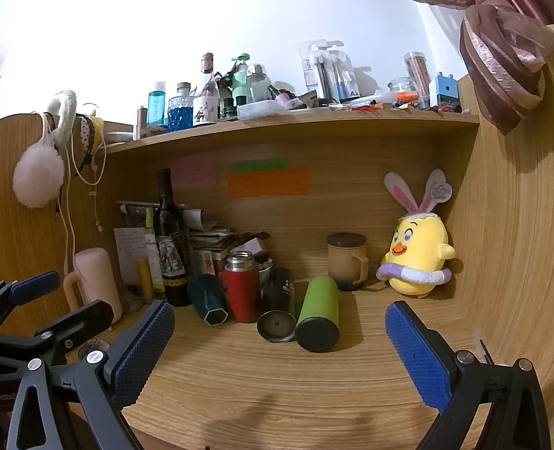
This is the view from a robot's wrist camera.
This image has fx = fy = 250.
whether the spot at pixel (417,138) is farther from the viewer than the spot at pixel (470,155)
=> Yes.
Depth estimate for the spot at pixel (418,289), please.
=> 43.5 centimetres.
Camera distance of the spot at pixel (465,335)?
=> 30.8 centimetres.
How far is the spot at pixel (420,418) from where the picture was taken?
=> 18.5 centimetres.
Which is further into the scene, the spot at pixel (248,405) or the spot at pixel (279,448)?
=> The spot at pixel (248,405).
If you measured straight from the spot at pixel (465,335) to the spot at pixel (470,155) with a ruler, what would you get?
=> 32.2 centimetres.
